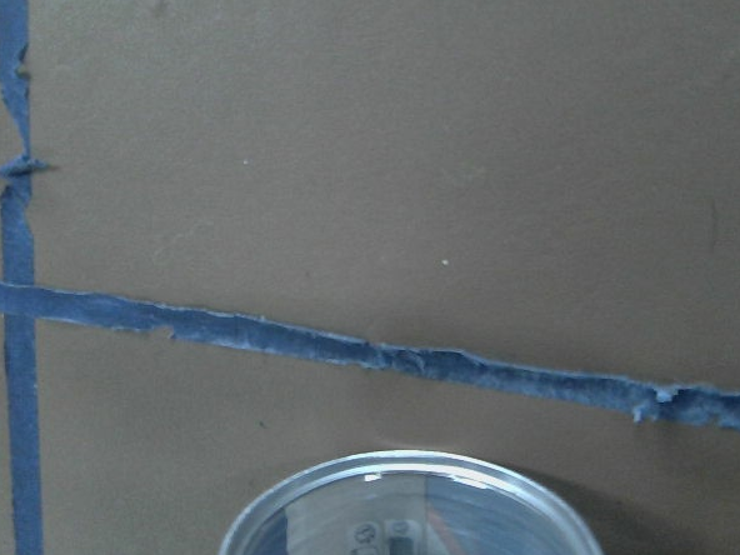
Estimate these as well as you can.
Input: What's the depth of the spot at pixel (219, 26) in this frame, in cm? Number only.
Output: 14.1
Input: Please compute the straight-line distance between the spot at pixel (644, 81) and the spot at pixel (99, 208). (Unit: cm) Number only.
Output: 13.7
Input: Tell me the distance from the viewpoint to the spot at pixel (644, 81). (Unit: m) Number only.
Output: 0.127
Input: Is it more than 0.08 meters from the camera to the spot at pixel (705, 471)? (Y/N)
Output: Y.
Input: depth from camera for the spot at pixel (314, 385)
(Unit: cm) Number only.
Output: 15.4
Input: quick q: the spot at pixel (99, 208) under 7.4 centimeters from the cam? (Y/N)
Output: N.
